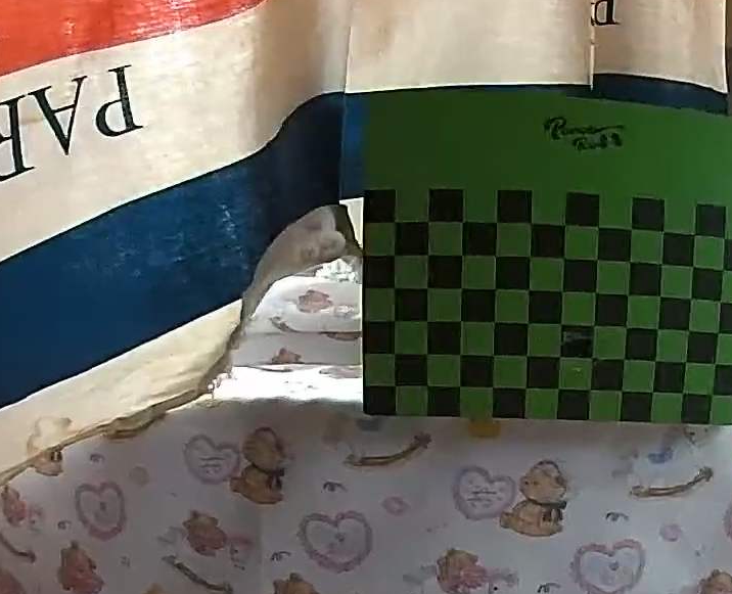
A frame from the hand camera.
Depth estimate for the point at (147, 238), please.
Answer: 11.1 inches.
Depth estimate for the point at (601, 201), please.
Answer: 9.1 inches.
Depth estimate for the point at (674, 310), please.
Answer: 9.0 inches.
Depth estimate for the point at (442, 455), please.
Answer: 10.7 inches.
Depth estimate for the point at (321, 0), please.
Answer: 10.3 inches.
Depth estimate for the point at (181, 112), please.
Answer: 11.4 inches.
